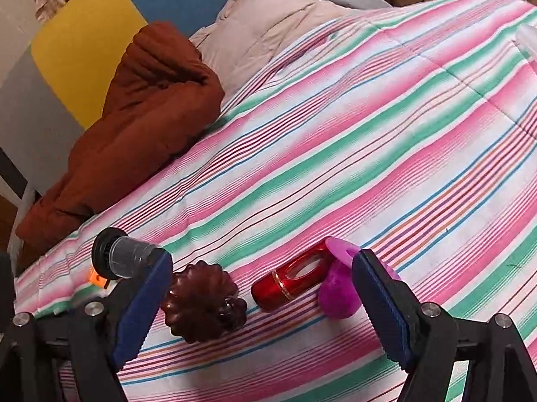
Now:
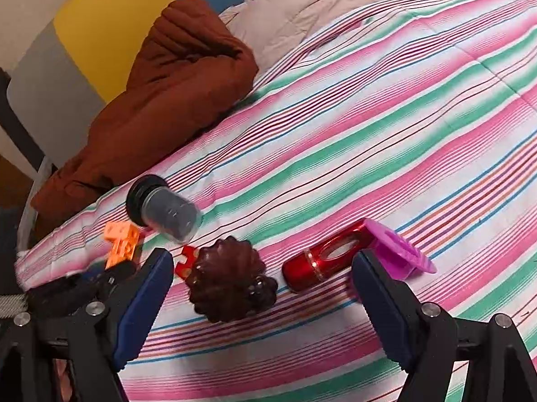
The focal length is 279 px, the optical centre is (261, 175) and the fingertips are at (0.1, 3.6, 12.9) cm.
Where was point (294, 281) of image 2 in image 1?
[264, 301]
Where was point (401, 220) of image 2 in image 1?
[367, 236]
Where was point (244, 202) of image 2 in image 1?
[216, 226]
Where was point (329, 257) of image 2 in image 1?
[296, 277]
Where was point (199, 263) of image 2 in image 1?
[172, 287]
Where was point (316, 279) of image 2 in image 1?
[285, 298]
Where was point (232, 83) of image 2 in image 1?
[200, 108]
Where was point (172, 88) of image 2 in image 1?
[145, 115]
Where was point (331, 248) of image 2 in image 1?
[297, 268]
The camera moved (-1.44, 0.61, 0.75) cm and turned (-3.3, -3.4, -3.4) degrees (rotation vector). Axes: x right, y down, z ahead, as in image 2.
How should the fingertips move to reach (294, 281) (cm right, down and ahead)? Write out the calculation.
In image 1: (264, 301)
Lens distortion: too large to triangulate
Estimated depth ≈ 17.5 cm
Right of the camera ≈ 2.2 cm
Down from the camera ≈ 7.0 cm
From the fingertips = (right, down, depth) - fingertips = (2.2, 7.0, 17.5) - (0.1, 3.6, 12.9) = (2.1, 3.4, 4.6) cm
If I closed now, would that point be between the fingertips? no
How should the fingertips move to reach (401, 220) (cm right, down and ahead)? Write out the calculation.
In image 1: (367, 236)
Lens distortion: too large to triangulate
Estimated depth ≈ 18.3 cm
Right of the camera ≈ 10.2 cm
Down from the camera ≈ 3.3 cm
From the fingertips = (right, down, depth) - fingertips = (10.2, 3.3, 18.3) - (0.1, 3.6, 12.9) = (10.1, -0.3, 5.4) cm
If I closed now, would that point be between the fingertips? no
